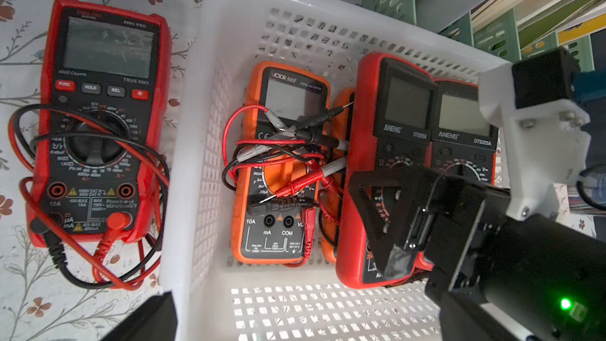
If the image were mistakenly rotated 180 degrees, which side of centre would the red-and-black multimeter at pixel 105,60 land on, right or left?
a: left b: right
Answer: b
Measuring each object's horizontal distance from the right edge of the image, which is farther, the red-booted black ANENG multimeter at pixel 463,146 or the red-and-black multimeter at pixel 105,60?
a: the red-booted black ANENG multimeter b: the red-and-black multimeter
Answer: b
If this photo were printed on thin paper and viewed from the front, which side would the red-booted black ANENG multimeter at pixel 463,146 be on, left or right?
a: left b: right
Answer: b
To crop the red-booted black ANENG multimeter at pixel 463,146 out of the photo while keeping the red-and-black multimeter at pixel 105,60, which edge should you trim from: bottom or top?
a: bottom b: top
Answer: a
